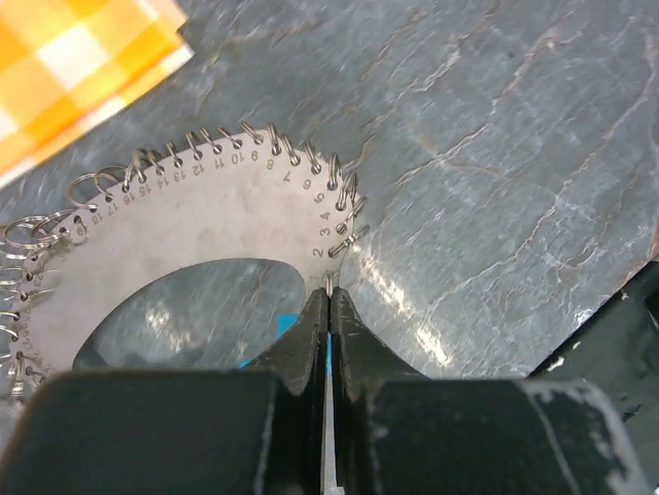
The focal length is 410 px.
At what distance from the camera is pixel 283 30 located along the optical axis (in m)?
0.213

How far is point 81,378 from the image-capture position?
0.033 metres

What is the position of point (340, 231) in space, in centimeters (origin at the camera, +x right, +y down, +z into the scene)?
(0.2, -0.8, 19.2)

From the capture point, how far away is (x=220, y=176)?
198 mm

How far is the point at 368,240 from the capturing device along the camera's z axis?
8.79 inches

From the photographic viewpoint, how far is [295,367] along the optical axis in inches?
3.18

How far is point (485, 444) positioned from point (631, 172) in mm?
296

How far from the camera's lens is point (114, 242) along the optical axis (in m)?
0.195

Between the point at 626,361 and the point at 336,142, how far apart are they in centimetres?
22.9

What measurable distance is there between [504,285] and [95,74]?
0.795 feet

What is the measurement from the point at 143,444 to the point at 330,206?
0.547 feet

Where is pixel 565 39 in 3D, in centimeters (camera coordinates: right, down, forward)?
(14.2, -12.8, 24.6)

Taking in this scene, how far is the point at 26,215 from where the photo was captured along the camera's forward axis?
191 millimetres

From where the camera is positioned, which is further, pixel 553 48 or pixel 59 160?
pixel 553 48

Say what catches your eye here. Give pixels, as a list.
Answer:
- keyring (216, 222)
- thin metal key (330, 281)

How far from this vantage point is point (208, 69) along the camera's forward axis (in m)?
0.206

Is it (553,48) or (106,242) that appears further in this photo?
(553,48)

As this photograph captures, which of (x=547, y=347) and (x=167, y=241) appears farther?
(x=547, y=347)
